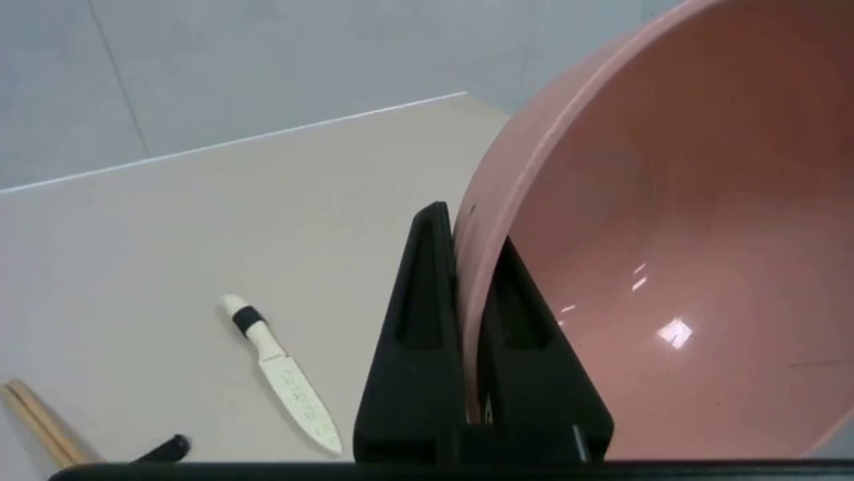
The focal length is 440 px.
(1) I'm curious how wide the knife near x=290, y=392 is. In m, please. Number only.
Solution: 0.027
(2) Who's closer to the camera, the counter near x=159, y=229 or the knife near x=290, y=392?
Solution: knife
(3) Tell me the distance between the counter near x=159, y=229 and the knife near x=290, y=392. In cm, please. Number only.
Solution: 34.9
